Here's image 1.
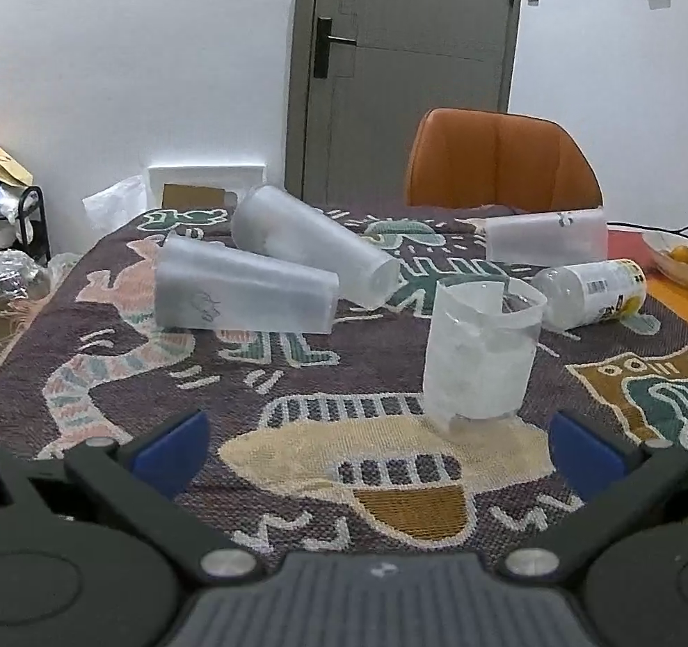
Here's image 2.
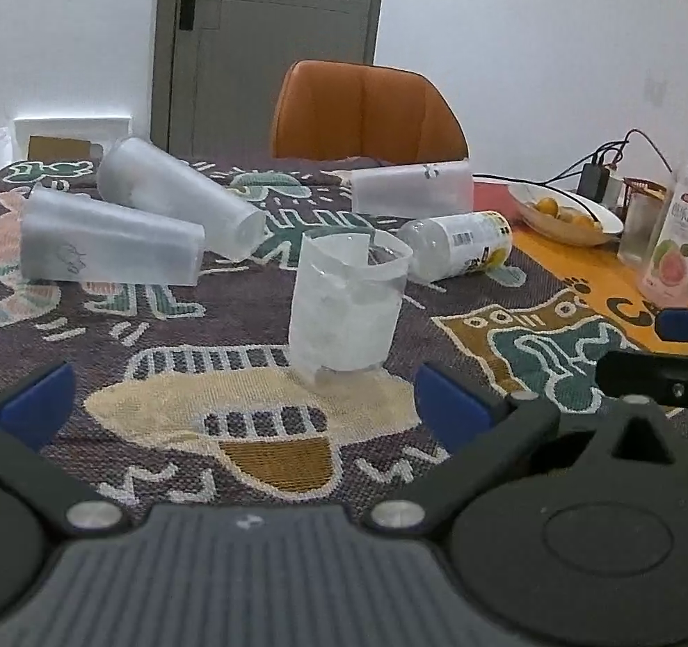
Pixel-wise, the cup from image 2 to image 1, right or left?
Right
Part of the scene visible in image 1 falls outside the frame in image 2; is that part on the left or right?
Left
